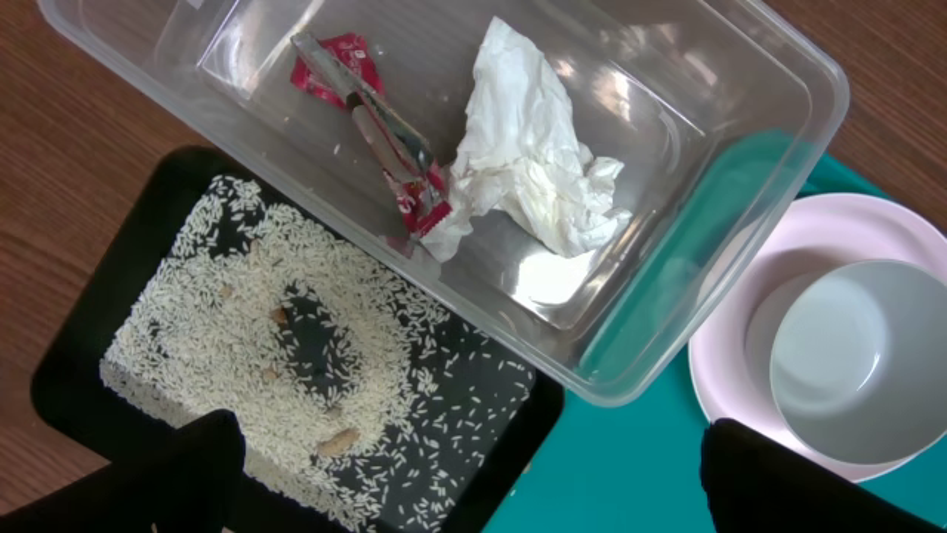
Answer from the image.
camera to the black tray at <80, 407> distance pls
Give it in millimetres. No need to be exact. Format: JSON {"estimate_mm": 296}
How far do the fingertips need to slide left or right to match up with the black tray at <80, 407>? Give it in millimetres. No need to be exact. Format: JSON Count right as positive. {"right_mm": -245}
